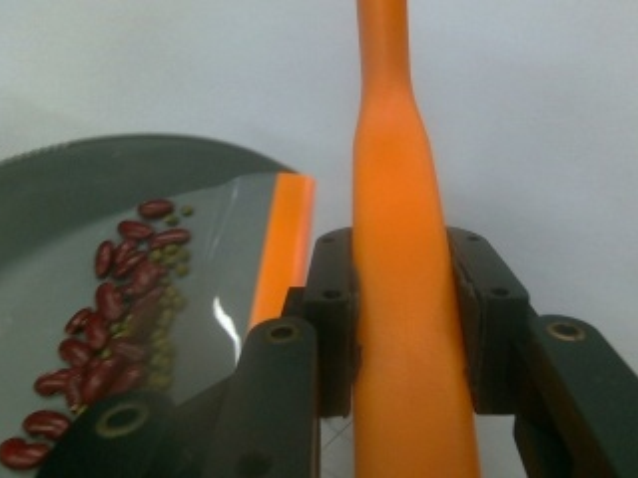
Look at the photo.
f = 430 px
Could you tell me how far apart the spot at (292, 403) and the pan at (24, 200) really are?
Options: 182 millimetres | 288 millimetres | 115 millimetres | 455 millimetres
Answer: 182 millimetres
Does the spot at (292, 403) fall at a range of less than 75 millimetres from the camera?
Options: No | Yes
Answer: Yes
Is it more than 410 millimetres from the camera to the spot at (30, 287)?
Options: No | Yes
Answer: No
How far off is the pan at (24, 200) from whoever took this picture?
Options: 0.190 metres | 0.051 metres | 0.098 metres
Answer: 0.190 metres
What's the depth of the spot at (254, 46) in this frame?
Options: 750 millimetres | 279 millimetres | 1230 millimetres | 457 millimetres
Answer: 279 millimetres
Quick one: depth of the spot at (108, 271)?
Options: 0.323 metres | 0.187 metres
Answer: 0.187 metres
